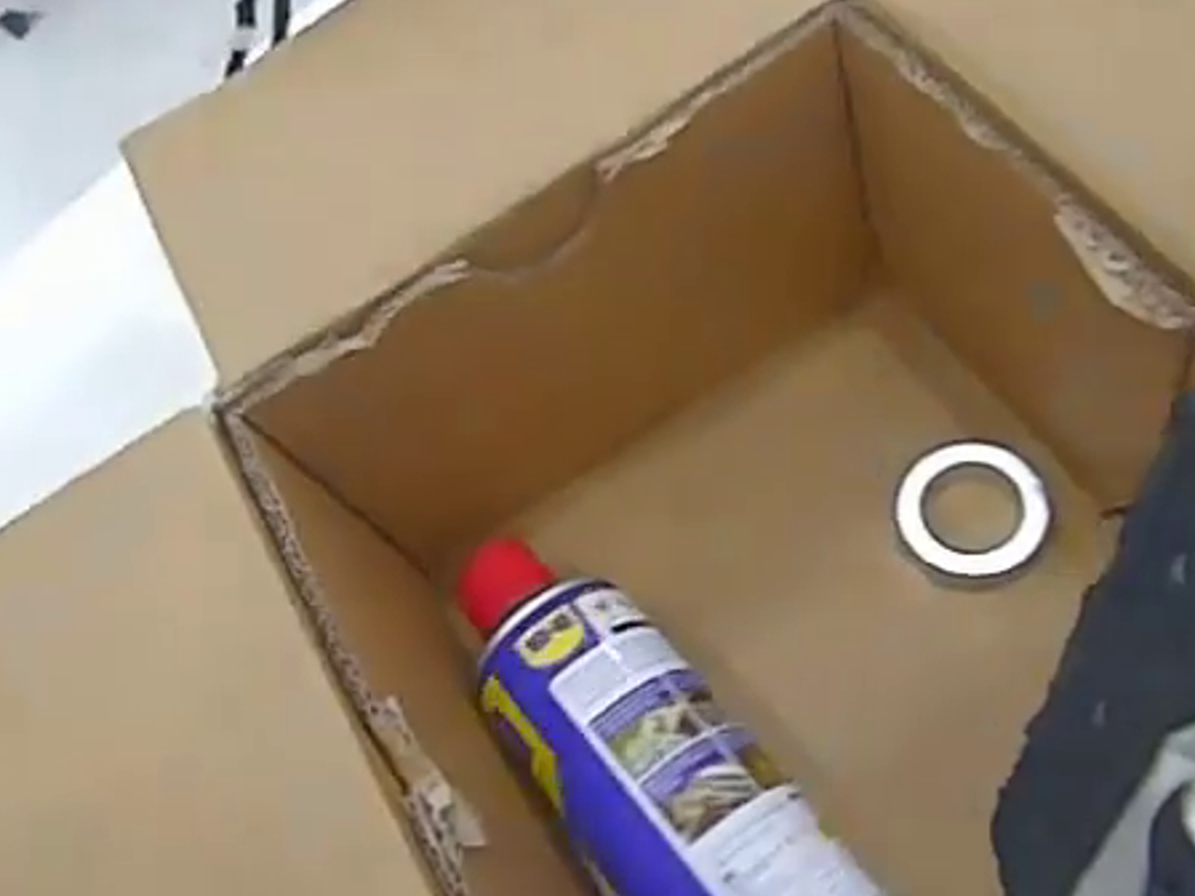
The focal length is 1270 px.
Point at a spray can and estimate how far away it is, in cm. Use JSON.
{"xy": [692, 844], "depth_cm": 37.7}
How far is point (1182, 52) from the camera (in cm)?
32.0
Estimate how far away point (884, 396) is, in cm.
48.5
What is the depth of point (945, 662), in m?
0.436
